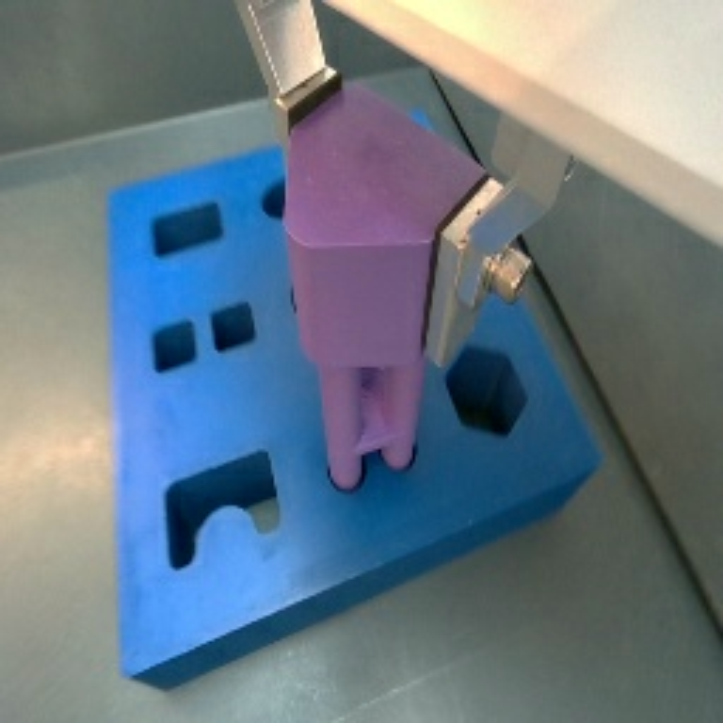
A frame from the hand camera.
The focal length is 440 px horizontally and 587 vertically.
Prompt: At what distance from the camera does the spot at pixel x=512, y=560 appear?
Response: Approx. 24.1 cm

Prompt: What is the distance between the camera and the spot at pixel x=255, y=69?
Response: Approx. 40.4 cm

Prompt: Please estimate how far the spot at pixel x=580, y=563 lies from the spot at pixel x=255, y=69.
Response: Approx. 39.3 cm

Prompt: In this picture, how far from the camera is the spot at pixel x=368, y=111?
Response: Approx. 14.4 cm

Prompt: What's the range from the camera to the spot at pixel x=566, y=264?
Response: Approx. 30.5 cm

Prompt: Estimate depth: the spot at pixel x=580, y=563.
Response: Approx. 24.2 cm

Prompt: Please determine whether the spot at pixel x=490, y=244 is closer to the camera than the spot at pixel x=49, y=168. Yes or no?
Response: Yes

